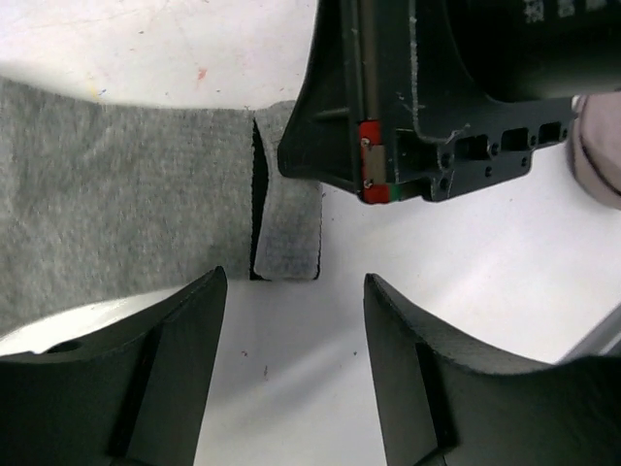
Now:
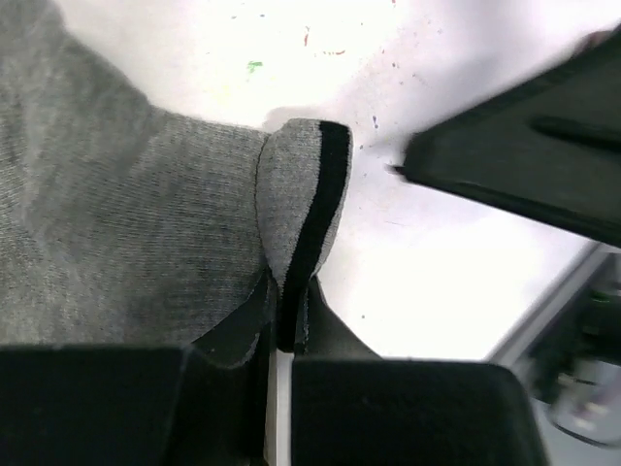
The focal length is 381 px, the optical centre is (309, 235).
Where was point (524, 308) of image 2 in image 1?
[588, 318]
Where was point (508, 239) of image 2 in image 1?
[545, 245]
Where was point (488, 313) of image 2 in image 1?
[528, 330]
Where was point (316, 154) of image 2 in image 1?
[248, 225]
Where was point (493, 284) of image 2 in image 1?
[530, 299]
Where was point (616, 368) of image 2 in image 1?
out of view
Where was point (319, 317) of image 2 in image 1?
on the gripper
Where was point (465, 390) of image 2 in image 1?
on the gripper
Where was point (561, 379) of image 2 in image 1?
out of view
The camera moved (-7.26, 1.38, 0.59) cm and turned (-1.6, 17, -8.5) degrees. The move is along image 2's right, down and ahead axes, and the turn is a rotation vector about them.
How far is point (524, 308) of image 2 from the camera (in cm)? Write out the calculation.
In image 1: (588, 318)
Lens distortion: small
Without the rotation = (588, 318) rotated by (1.6, -17, 8.5) degrees = (429, 323)
Disparity in x = 429 − 524 = -95 px
Pixels from centre = 429 − 309 = 120 px
Depth = (focal length × move right − pixels from centre × move ahead) ÷ disparity = (381 × (-7.26) − 120 × 0.59) ÷ (-95) = (-2766.06 − 70.8) ÷ (-95) = -2836.86 ÷ (-95) = 29.9 cm
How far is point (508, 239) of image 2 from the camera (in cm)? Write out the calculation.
In image 1: (545, 245)
Lens distortion: small
Without the rotation = (545, 245) rotated by (1.6, -17, 8.5) degrees = (407, 257)
Disparity in x = 407 − 508 = -101 px
Pixels from centre = 407 − 309 = 98 px
Depth = (focal length × move right − pixels from centre × move ahead) ÷ disparity = (381 × (-7.26) − 98 × 0.59) ÷ (-101) = (-2766.06 − 57.82) ÷ (-101) = -2823.88 ÷ (-101) = 28.0 cm
